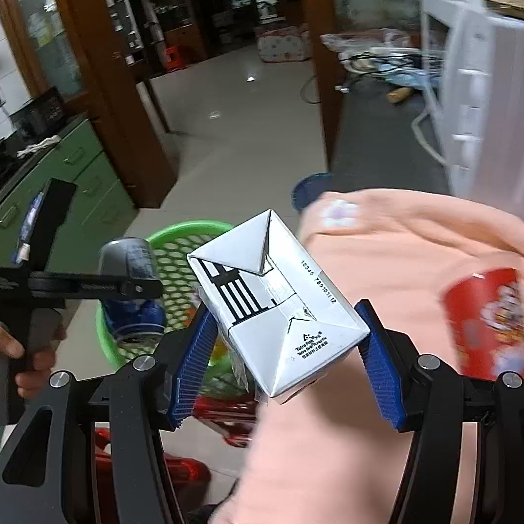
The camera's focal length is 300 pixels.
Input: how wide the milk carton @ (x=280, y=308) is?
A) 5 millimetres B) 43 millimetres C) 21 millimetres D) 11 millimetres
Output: B
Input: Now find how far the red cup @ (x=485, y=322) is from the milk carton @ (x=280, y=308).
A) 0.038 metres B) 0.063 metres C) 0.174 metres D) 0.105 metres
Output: C
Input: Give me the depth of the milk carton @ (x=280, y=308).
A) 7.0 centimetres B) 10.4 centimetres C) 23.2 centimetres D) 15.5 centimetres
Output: B
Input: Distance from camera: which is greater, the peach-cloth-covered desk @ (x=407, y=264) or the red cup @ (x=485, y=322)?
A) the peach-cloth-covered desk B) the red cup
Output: A
